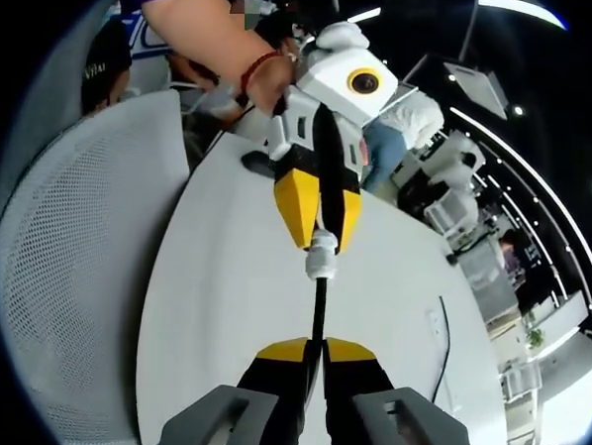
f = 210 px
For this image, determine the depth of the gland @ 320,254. 12.7 centimetres
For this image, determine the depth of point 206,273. 25.0 centimetres
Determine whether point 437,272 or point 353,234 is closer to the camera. Point 353,234
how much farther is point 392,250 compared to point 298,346 44.7 centimetres
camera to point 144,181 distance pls 23.2 centimetres
